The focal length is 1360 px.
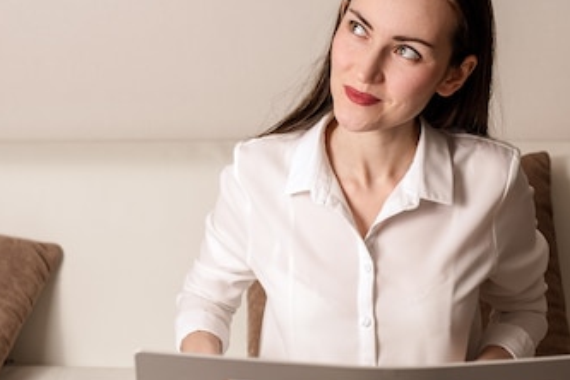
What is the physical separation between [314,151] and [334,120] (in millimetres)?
70

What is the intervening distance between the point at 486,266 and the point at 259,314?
666 mm

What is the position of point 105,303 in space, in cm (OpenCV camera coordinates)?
(-33, 21, 255)

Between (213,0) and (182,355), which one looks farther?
(213,0)

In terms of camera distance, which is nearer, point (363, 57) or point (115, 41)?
point (363, 57)

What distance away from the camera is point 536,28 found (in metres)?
2.56

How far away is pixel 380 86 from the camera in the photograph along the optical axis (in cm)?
160

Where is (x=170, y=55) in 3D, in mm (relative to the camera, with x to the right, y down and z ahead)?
(-218, -256, 2616)

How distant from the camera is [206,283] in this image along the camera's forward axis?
5.96ft

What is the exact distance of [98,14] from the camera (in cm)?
259

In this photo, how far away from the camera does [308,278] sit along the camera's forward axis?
172 cm

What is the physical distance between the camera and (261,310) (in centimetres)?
233

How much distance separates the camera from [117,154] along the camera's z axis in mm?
2547

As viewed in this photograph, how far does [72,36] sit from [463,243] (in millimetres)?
1147

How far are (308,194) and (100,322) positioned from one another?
95 centimetres

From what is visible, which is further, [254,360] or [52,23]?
[52,23]

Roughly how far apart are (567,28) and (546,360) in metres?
1.46

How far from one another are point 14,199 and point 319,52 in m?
0.63

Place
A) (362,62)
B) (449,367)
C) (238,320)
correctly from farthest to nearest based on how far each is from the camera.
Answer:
1. (238,320)
2. (362,62)
3. (449,367)

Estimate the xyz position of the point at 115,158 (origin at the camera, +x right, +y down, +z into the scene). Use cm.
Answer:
(-31, -6, 254)

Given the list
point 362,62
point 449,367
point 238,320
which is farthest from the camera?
point 238,320

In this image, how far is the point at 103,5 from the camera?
2.59 m

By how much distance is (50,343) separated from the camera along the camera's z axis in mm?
2576
